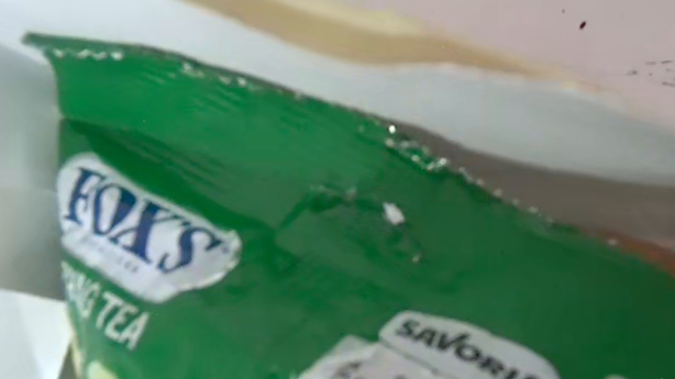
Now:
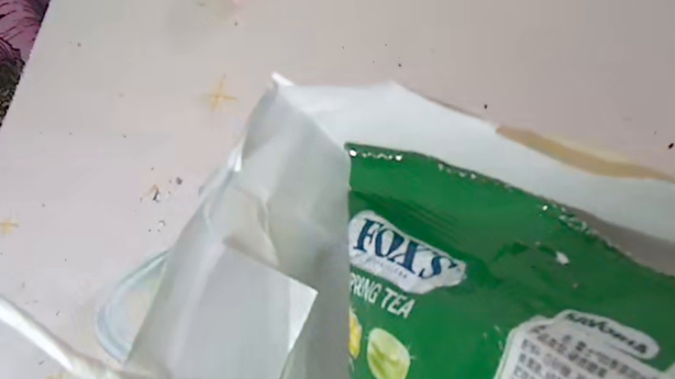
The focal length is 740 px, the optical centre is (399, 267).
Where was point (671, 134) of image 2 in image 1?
[582, 12]
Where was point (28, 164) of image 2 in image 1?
out of view
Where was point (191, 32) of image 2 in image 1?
out of view
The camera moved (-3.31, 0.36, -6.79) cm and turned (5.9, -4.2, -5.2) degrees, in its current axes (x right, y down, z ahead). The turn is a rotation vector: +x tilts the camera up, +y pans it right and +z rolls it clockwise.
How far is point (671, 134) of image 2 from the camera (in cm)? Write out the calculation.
Match in image 1: (582, 12)
Lens distortion: small, but non-square pixels can throw off triangulation
Depth: about 39.9 cm
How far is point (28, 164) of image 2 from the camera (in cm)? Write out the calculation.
Match in image 1: out of view, so can't triangulate
Depth: about 57.5 cm
